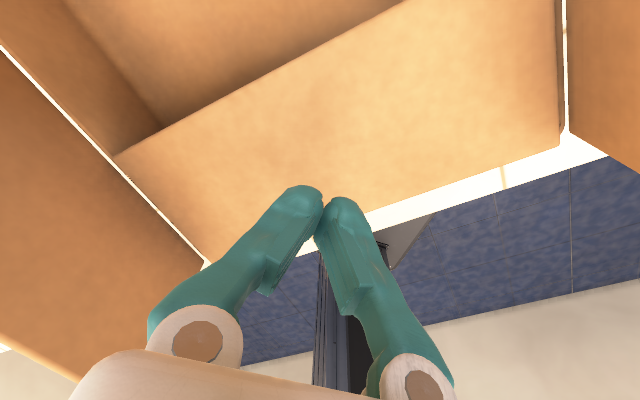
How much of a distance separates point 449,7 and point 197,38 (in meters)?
0.141

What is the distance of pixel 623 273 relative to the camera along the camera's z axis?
145.6 cm

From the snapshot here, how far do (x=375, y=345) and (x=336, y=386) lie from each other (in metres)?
0.662

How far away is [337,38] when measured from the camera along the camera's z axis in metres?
0.123

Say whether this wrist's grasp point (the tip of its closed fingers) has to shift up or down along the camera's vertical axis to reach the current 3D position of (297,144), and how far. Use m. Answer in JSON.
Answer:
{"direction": "up", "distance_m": 0.032}

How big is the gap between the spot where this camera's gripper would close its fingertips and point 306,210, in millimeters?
20

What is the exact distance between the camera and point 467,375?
1.477 meters

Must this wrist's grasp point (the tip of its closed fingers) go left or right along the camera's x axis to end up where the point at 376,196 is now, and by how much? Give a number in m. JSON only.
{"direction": "right", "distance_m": 0.032}

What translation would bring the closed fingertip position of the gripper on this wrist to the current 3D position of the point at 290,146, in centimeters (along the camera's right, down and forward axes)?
(-1.4, -3.2, 2.7)

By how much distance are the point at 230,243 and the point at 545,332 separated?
6.041ft

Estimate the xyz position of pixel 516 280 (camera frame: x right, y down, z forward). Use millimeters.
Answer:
(996, 408, 1514)

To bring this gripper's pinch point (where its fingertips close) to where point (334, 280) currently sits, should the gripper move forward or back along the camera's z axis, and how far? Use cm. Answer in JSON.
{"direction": "back", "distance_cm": 2.2}

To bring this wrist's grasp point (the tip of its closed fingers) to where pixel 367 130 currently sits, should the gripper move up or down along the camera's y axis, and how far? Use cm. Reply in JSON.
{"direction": "up", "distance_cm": 3.8}

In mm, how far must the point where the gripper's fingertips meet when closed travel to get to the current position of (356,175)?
44

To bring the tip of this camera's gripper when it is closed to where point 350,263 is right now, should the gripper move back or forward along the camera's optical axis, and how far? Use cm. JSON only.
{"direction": "back", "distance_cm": 2.9}

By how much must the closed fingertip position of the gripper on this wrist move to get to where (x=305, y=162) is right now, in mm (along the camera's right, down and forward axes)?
(-7, -24, 32)

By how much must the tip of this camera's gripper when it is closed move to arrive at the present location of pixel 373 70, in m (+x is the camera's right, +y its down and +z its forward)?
(0.023, -0.060, 0.005)

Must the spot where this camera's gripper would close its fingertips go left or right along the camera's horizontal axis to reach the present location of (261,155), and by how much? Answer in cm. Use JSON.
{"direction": "left", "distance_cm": 3.0}

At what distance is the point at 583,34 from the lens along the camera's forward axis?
4.39 inches

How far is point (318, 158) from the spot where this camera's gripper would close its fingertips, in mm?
40
